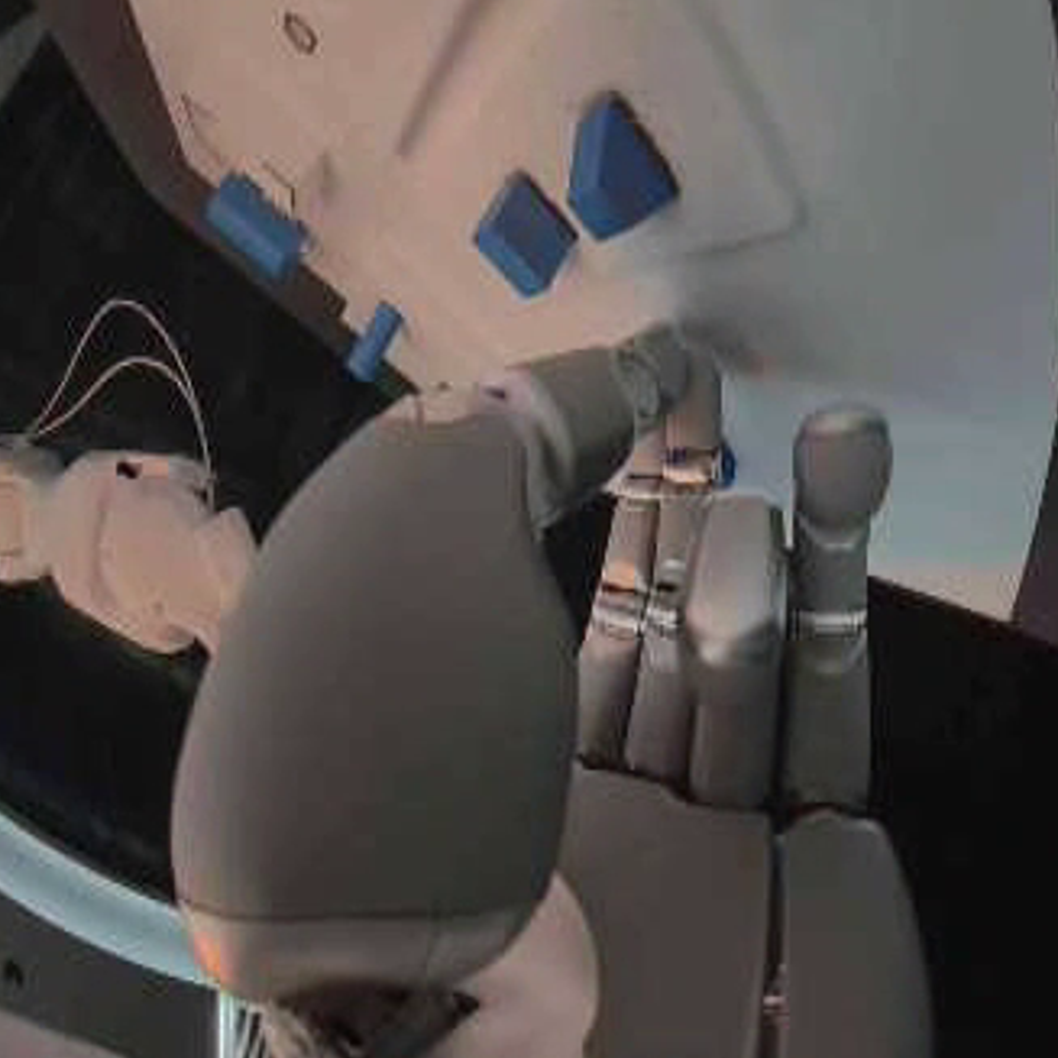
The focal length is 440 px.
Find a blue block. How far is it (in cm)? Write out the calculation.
Location: (619, 179)
Edge pixels: (579, 125), (642, 219)
Apparent size = sqrt((642 - 579)**2 + (219 - 125)**2) = 113 px
Actual size ~ 1.9 cm
Depth = focal length * actual size / apparent size = 440 * 1.9 / 113 = 7.4 cm
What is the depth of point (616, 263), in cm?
10.5
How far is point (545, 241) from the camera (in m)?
0.100
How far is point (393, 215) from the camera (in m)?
0.153
